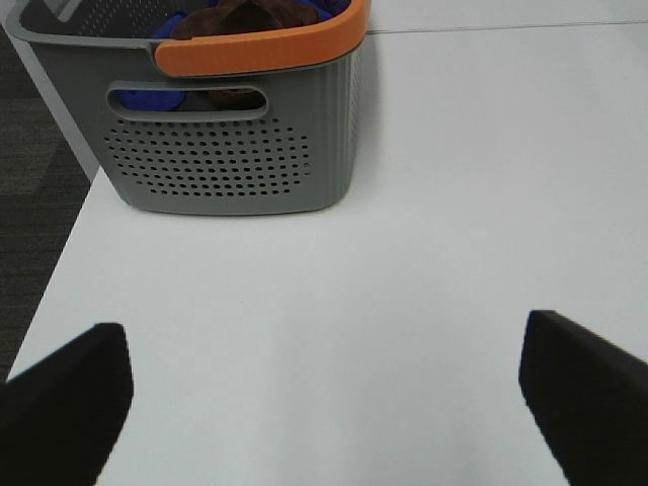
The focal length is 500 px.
I need to know: is the grey perforated basket near (224, 151) nearer the camera than the surface at (138, 209) is?
yes
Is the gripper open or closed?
The gripper is open, with its two dark fingers wide apart.
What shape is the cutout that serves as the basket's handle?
A long, rounded slot
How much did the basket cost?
I can't tell the basket's price from this photo.
